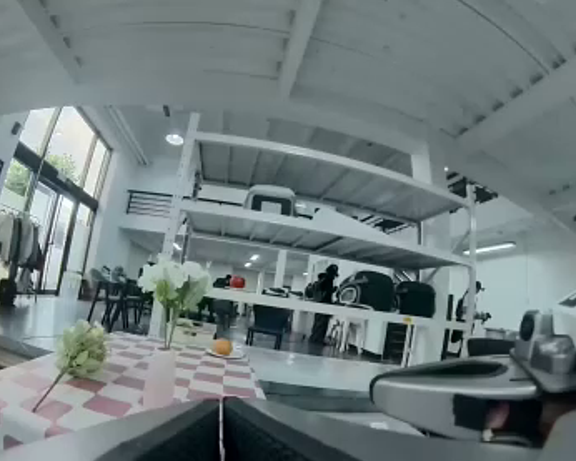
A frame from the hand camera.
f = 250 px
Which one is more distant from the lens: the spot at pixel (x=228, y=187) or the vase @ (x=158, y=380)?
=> The spot at pixel (x=228, y=187).
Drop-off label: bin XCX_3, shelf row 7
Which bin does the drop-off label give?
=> The label gives bin XCX_3.
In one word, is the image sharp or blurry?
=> Blurry
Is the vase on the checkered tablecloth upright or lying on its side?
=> The vase is standing upright.
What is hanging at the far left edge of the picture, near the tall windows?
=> Clothes are hanging there on a rack.
